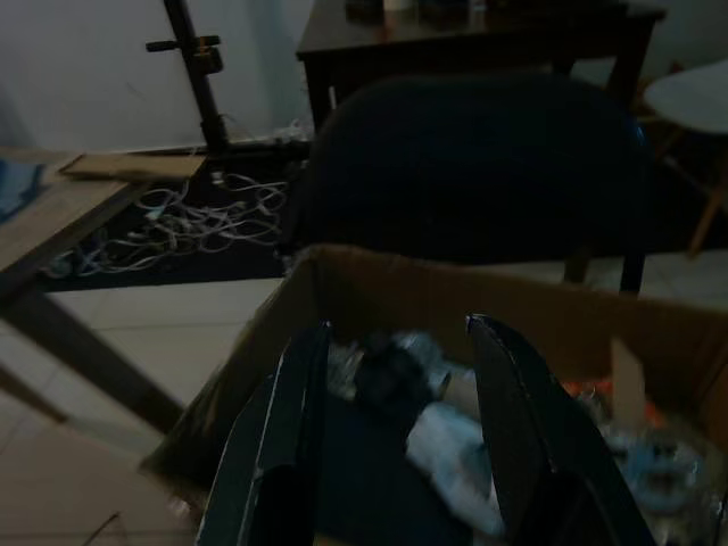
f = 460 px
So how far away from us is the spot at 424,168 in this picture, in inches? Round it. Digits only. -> 22
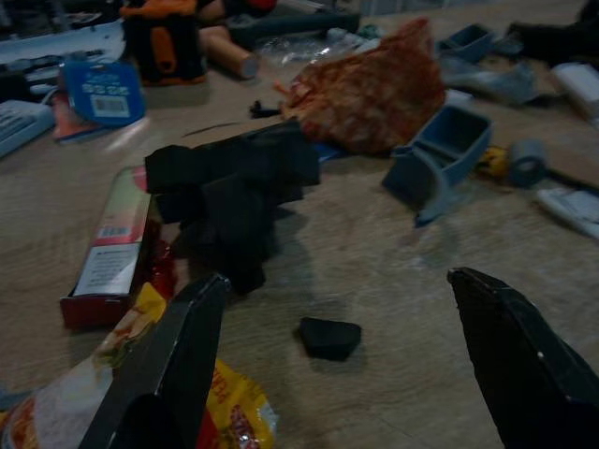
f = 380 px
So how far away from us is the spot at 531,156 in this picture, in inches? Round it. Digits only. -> 11
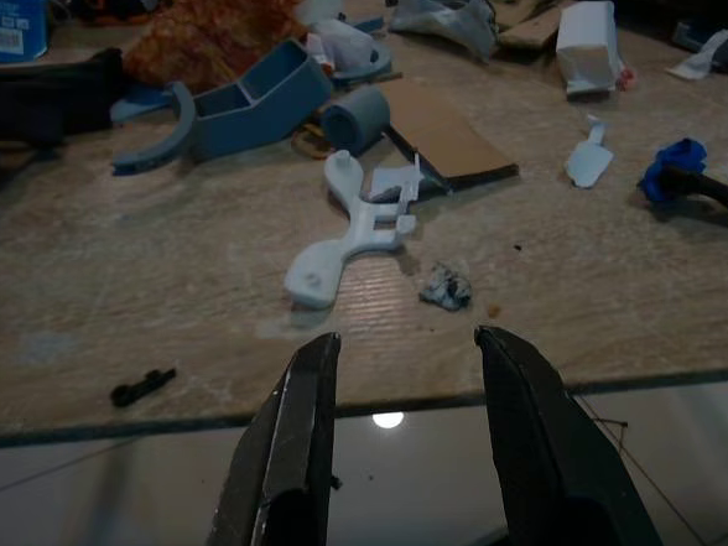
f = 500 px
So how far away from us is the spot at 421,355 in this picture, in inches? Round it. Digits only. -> 7
